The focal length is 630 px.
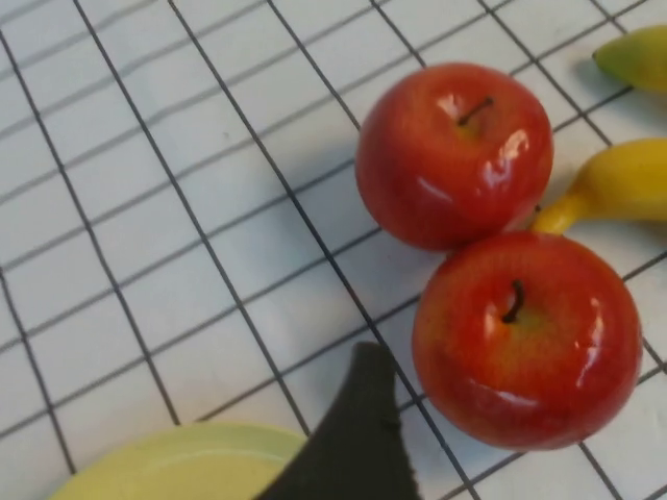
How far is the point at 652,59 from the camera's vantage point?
0.283 m

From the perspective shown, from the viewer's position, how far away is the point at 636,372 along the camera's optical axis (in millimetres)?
207

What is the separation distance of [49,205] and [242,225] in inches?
4.17

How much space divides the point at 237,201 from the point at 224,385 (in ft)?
0.300

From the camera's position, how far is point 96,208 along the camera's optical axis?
326mm

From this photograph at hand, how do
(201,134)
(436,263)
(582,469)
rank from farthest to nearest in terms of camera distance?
(201,134) → (436,263) → (582,469)

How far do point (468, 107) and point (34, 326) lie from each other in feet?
0.741

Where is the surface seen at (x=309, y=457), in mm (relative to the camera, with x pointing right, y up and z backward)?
(-3, -25, -79)

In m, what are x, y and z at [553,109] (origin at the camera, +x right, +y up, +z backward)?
(0.107, 0.071, -0.302)

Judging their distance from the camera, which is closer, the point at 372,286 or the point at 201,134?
the point at 372,286

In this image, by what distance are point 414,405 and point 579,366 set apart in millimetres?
85

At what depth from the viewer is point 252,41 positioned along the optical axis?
1.123 ft

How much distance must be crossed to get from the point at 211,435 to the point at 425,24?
0.230m

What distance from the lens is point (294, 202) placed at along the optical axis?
0.308 meters

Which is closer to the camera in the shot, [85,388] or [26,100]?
[85,388]

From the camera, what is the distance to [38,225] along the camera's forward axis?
1.074ft

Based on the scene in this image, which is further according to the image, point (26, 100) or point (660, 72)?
point (26, 100)

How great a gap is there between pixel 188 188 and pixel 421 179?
0.139 metres

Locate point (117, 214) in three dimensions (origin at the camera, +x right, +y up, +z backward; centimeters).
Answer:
(-10.8, 2.2, -32.3)

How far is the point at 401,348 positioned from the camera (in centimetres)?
27.6

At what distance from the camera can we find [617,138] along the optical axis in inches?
11.53

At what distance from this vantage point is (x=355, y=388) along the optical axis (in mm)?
97

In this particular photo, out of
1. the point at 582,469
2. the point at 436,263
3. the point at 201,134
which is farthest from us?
the point at 201,134
